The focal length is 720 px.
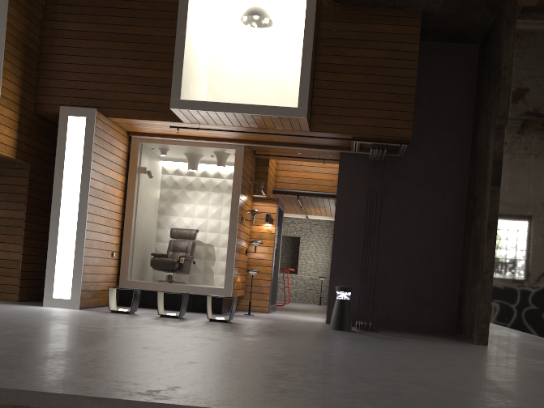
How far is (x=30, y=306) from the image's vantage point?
10822 millimetres

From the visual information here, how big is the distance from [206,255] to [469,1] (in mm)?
6782

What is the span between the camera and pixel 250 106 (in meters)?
10.6

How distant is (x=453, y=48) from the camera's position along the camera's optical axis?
41.8 ft

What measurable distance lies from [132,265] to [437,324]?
551 centimetres

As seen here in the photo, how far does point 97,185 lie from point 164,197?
10.1 feet

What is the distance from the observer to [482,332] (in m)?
10.2

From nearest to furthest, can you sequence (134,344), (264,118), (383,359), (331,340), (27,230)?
(134,344) → (383,359) → (331,340) → (264,118) → (27,230)

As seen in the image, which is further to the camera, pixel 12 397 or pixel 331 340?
pixel 331 340

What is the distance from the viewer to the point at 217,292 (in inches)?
493

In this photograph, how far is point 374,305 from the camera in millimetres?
12380

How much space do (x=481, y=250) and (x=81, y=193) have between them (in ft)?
20.1

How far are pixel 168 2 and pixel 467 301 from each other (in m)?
6.77

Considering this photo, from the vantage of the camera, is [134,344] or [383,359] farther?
[383,359]

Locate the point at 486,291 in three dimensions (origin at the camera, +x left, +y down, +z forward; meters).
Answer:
(-3.12, 1.27, 10.28)

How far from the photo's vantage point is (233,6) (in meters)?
12.5

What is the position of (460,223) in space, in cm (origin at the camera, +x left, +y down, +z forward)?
(-328, 34, 1239)

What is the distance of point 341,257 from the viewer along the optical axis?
493 inches

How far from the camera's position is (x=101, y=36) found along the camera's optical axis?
11886mm

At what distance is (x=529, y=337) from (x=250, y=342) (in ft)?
24.7

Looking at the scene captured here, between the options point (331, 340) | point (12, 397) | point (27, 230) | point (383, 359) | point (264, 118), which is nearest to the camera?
point (12, 397)

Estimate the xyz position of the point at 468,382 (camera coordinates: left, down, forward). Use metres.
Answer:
(-1.65, 1.50, 5.87)

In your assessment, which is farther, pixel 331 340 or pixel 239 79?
pixel 239 79
